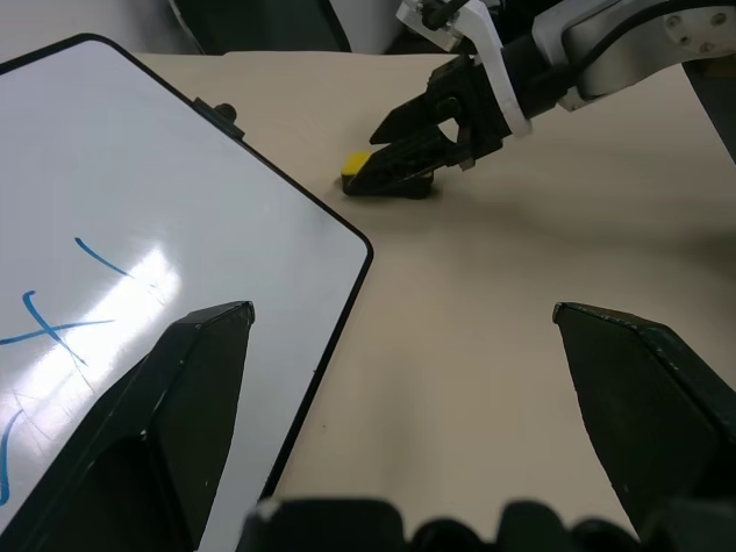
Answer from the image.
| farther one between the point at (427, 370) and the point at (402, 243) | The point at (402, 243). |
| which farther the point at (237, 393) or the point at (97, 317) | The point at (97, 317). |
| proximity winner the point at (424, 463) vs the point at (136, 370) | The point at (136, 370). |
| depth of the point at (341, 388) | 8.8 in. |
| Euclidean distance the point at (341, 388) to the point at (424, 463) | 2.1 in. |
